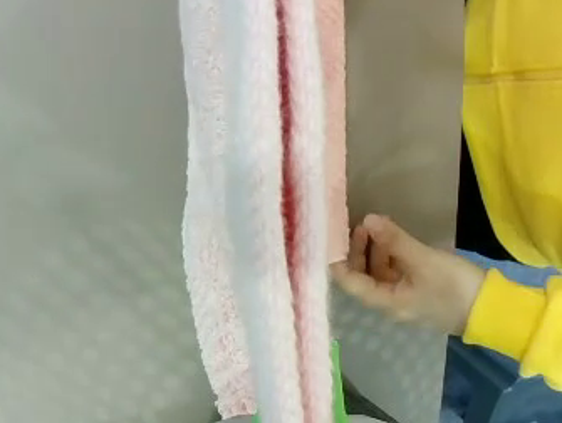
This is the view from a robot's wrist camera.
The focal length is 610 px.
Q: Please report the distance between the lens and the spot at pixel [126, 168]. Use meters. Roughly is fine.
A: about 0.47 meters
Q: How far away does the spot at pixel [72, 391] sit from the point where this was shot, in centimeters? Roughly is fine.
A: about 49 centimeters
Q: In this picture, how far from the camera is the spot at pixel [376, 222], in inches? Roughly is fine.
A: about 19 inches
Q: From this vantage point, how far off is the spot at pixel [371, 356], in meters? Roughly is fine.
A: about 0.56 meters
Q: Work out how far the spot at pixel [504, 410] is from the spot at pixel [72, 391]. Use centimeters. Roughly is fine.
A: about 103 centimeters
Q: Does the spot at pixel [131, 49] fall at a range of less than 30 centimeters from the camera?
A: nope
